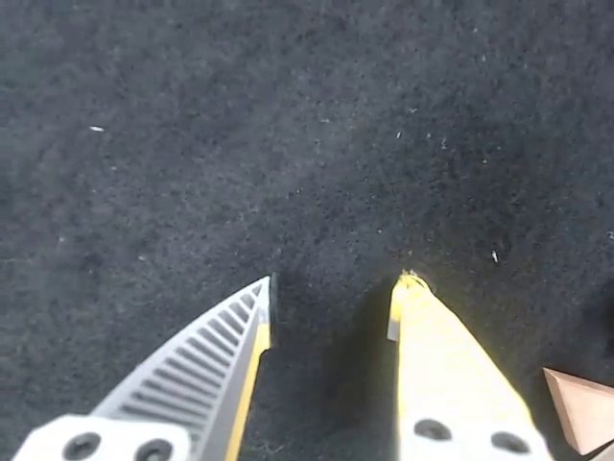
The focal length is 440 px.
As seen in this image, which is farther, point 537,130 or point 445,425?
point 537,130

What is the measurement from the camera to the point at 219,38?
4.46 inches

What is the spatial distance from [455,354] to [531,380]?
0.075 metres

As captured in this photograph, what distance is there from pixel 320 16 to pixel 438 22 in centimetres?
3.3

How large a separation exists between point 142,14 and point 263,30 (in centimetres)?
3.0

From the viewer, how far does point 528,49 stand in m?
0.125

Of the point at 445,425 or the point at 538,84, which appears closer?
the point at 445,425

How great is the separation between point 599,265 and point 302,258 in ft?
0.319

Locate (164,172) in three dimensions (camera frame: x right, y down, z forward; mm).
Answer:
(-36, -14, 118)

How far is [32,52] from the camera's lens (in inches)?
4.29

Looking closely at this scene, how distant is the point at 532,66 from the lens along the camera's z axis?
4.96 inches

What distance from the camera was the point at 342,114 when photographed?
0.397 feet

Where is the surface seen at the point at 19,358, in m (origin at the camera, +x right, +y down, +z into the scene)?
(-0.078, 0.038, 0.123)

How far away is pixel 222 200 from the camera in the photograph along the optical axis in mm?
122

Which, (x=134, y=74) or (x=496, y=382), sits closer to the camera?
(x=496, y=382)

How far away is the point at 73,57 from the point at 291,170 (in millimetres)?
62

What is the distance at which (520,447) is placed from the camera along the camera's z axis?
0.234ft

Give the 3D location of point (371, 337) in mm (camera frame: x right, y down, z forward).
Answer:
(23, 35, 136)

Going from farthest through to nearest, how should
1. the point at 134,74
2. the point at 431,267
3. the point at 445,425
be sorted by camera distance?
the point at 431,267
the point at 134,74
the point at 445,425

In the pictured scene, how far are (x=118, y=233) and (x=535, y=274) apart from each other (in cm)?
12.7

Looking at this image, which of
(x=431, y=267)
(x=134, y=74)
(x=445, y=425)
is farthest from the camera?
(x=431, y=267)

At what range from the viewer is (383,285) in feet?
0.436

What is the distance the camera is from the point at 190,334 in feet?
0.326
